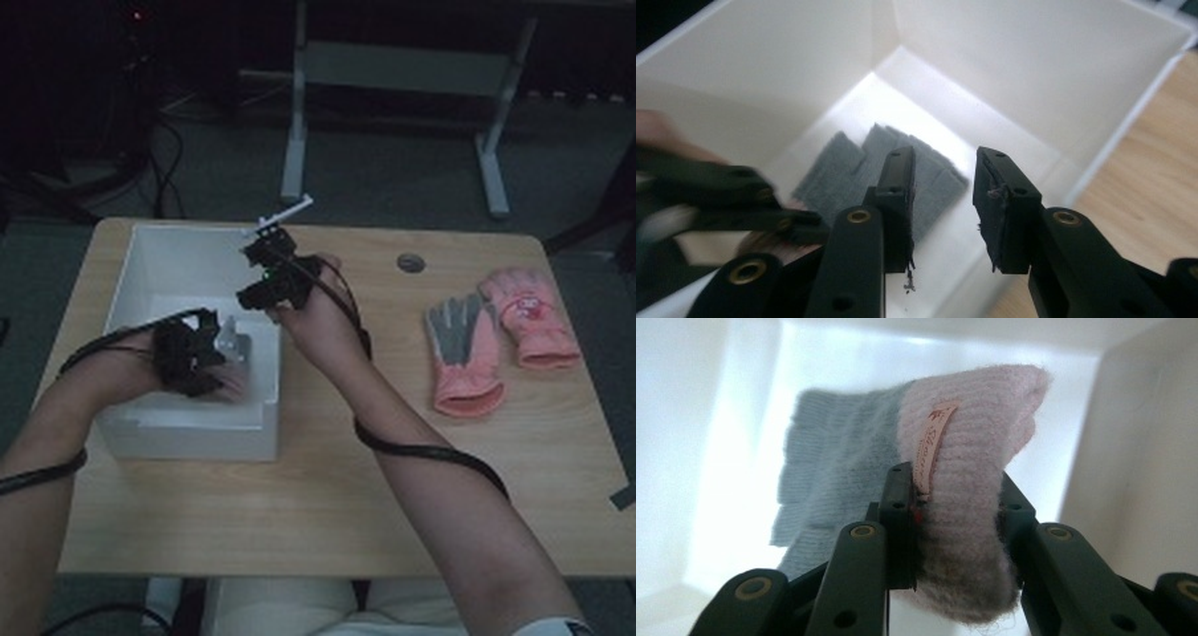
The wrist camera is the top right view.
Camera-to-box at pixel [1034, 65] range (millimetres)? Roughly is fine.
207 mm
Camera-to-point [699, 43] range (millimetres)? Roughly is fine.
170 mm
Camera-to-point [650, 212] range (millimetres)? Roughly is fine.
98 mm
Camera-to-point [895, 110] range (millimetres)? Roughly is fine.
287 mm
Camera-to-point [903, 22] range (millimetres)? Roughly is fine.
280 mm
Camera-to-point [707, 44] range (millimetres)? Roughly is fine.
173 mm
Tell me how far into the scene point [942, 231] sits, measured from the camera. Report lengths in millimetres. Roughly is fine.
242 mm
